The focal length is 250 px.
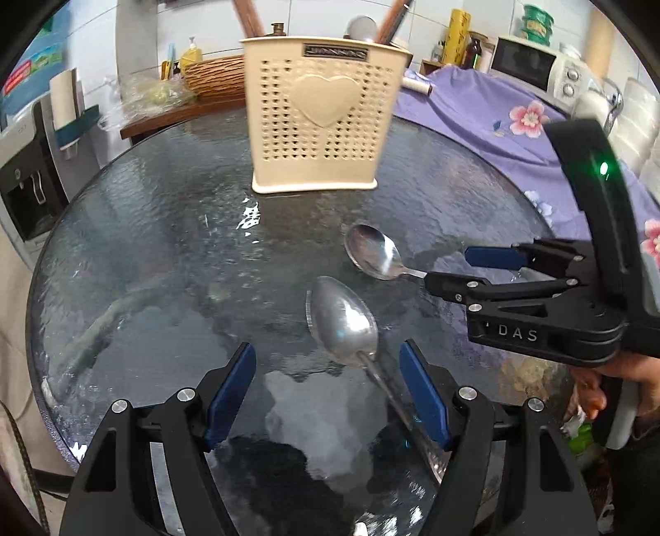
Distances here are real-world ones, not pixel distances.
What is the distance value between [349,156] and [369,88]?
73mm

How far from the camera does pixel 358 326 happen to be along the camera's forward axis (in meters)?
0.138

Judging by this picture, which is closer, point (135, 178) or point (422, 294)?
point (422, 294)

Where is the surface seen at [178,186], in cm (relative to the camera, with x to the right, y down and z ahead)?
(-18.0, -10.8, 24.9)

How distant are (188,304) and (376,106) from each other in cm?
22.4

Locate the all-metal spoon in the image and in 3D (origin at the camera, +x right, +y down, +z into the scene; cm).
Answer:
(342,326), at (0.7, 2.7, 13.7)

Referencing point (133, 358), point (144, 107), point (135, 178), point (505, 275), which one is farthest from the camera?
point (144, 107)

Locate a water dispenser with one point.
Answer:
(28, 173)

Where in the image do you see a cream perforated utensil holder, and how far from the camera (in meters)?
(317, 120), 0.190 meters

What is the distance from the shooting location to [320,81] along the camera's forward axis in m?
0.160

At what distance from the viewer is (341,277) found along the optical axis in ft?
0.602

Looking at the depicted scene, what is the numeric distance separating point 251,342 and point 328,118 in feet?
0.623

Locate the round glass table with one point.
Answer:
(144, 231)

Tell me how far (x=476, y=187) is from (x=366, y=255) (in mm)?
271

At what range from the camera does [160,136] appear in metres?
0.381

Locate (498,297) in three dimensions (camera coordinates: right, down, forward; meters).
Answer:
(0.090, 0.011, 0.114)

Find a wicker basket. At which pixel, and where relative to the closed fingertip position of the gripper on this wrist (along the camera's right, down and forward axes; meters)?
[214, 74], offset (-0.343, -0.638, 0.381)

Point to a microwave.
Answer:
[532,66]

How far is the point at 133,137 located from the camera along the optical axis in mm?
550

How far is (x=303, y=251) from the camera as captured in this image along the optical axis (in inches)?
7.74

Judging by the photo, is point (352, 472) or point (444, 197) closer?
point (352, 472)

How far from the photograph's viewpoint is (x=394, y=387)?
0.134 m

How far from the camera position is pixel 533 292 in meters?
0.099
